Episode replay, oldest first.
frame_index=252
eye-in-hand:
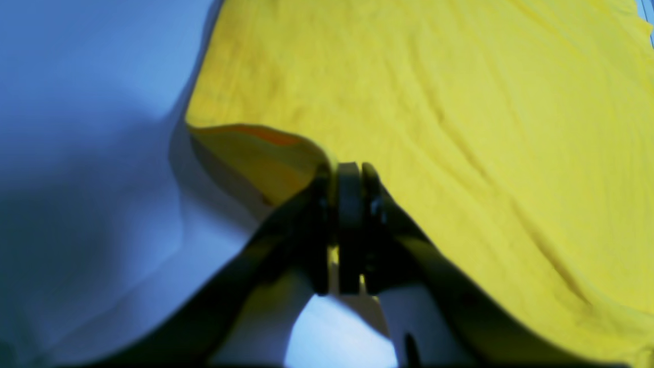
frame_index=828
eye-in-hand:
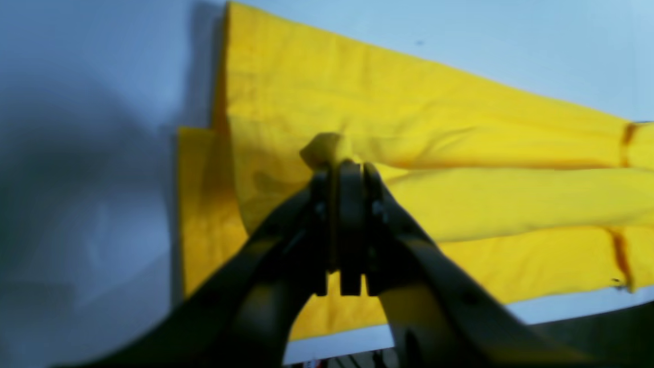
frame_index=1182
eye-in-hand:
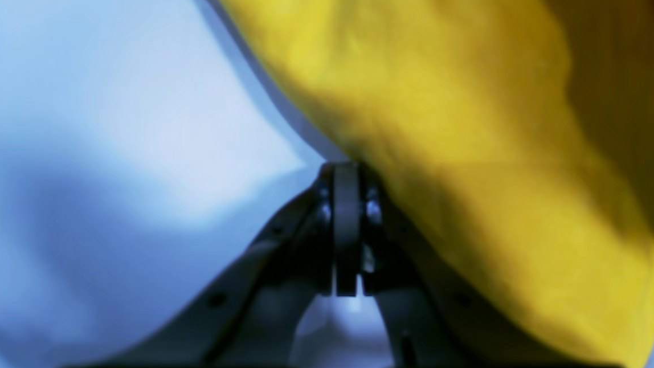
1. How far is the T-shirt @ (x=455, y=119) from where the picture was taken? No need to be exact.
about 107 mm
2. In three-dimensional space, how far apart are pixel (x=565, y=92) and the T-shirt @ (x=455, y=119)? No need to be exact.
about 42 mm
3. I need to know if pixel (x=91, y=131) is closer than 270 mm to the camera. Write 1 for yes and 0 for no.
1
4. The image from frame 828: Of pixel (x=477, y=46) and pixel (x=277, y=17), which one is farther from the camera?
pixel (x=477, y=46)
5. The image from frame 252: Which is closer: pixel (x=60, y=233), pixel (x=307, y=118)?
pixel (x=60, y=233)
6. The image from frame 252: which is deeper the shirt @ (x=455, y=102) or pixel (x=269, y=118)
the shirt @ (x=455, y=102)
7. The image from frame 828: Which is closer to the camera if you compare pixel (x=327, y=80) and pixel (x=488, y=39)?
pixel (x=327, y=80)
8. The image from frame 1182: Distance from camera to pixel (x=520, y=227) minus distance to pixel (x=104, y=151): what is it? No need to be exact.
about -26 mm
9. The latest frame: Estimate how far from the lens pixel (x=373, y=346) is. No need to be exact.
about 125 mm
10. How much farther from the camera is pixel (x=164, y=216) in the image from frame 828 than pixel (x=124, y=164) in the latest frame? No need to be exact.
60 mm
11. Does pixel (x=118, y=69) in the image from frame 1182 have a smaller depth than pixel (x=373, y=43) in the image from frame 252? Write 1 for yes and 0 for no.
1
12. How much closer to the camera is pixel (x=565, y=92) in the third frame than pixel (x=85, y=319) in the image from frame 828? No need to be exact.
69 mm
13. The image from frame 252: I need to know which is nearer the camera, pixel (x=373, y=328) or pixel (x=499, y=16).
pixel (x=373, y=328)
